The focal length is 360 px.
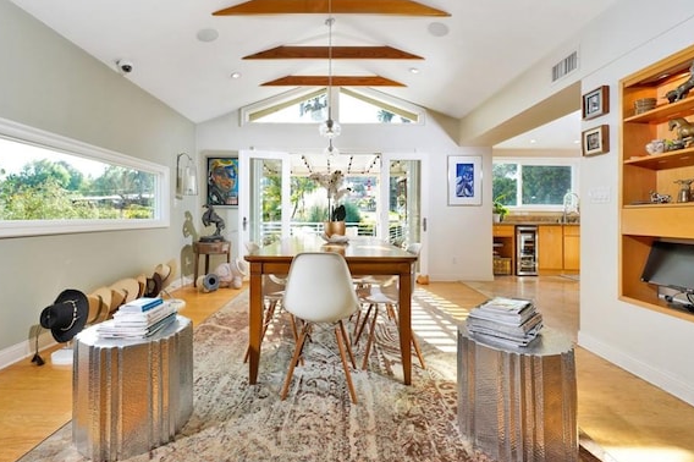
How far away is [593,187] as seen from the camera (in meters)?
2.79

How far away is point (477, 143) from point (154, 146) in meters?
4.55

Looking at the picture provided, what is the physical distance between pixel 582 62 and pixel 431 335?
2539 mm

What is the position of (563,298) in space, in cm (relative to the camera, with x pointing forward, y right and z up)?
(456, 267, -83)

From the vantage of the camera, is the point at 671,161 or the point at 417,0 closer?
the point at 671,161

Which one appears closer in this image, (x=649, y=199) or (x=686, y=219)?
(x=686, y=219)

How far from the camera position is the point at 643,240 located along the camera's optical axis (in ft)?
8.35

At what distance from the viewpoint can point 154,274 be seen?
4017 mm

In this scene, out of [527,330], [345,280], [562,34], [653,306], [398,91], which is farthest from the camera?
[398,91]

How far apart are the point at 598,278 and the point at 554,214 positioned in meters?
4.92

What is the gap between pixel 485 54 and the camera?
370 cm

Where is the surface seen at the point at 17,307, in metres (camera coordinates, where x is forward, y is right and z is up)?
(2.45, -2.30, -0.53)

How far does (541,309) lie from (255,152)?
4.35 m

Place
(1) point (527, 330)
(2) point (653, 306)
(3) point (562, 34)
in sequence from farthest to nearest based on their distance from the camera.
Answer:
(3) point (562, 34)
(2) point (653, 306)
(1) point (527, 330)

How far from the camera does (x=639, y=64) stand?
236cm

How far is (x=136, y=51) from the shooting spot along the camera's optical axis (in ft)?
10.9

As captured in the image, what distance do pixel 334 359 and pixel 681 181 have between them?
2.52 meters

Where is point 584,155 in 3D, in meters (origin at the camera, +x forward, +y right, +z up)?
(2.84, 1.84, 0.59)

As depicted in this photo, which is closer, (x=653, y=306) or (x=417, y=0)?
(x=653, y=306)

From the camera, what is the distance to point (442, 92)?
16.2 feet

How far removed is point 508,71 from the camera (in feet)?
12.9

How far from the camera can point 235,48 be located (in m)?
3.78

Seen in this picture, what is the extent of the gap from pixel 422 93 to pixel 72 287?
188 inches
